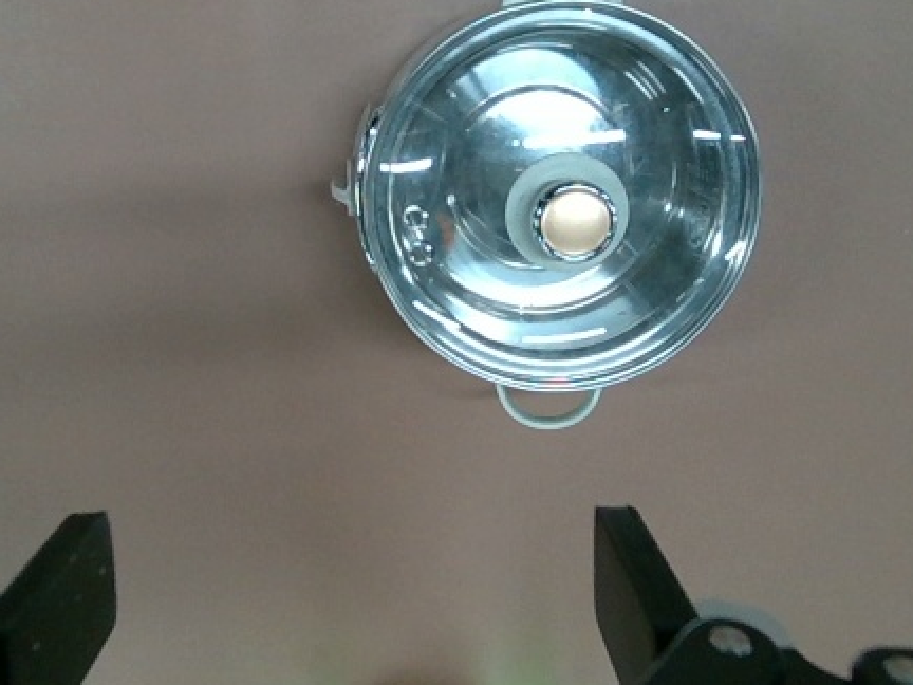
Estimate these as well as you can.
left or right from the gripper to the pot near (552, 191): Right
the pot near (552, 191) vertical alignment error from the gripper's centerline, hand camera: Up: 4.5 cm
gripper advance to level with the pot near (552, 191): 29.1 cm
